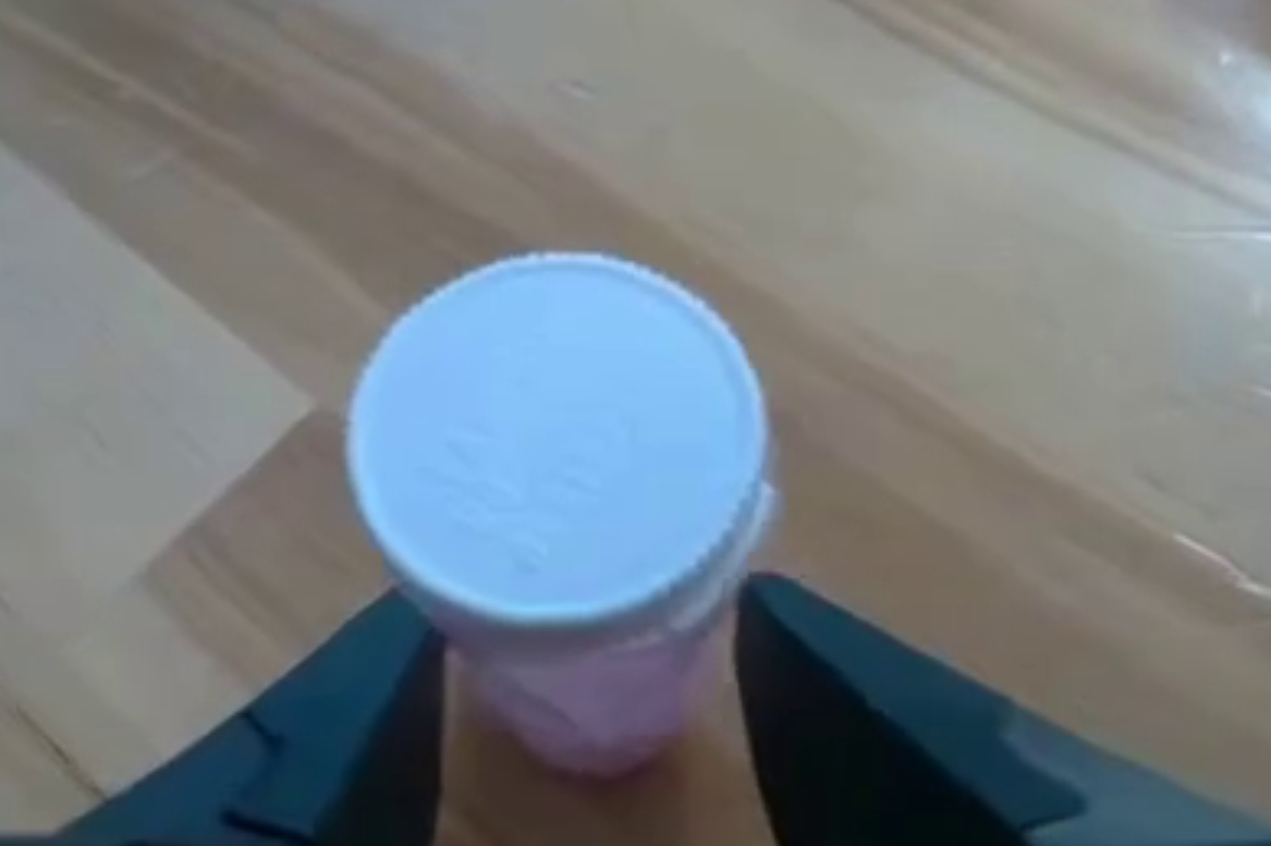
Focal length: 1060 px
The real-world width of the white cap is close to 2.7 centimeters.
